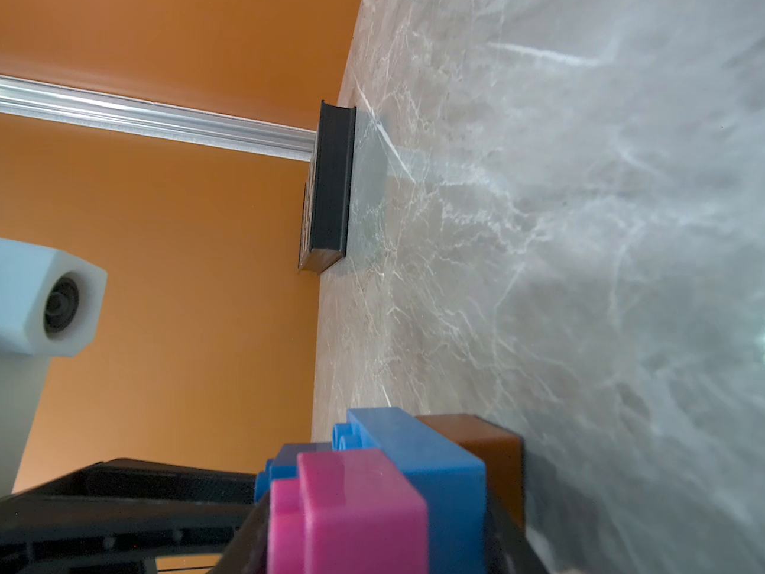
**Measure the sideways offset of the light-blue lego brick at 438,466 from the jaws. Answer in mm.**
11mm to the right or so.

